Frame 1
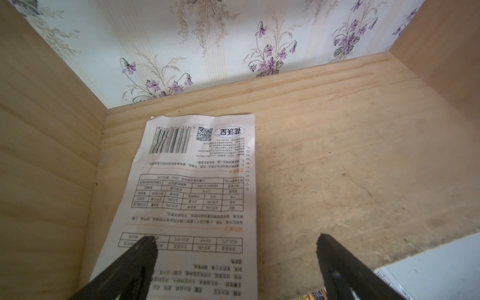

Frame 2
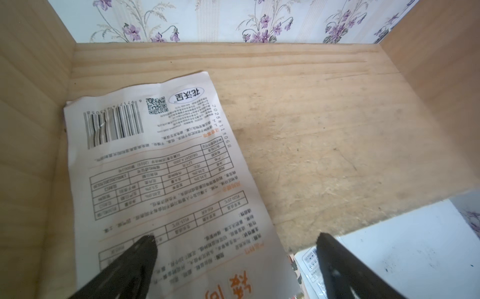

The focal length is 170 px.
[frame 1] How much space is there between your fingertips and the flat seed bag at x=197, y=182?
Around 2.5 in, I'd say.
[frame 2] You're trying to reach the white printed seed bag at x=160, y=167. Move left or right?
Going by the photo, left.
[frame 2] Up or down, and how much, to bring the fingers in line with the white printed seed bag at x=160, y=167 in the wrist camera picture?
Jog 0.9 in up.
